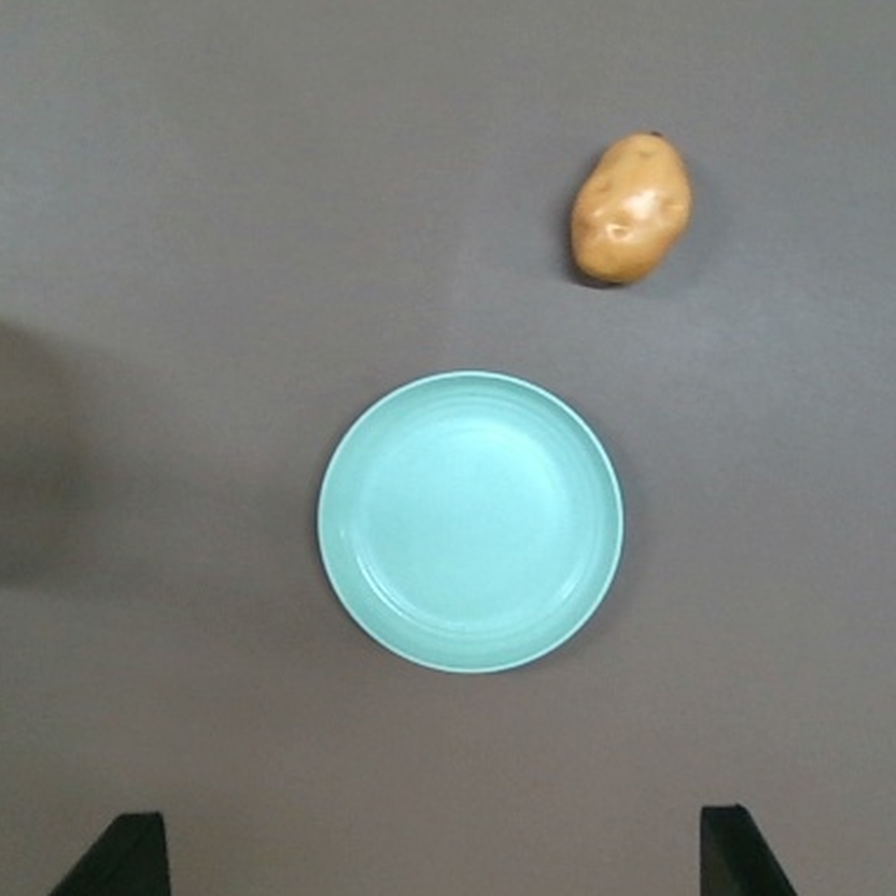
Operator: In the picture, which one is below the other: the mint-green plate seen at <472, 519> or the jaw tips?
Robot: the jaw tips
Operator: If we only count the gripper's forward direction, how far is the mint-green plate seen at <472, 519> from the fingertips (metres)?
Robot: about 0.445 m
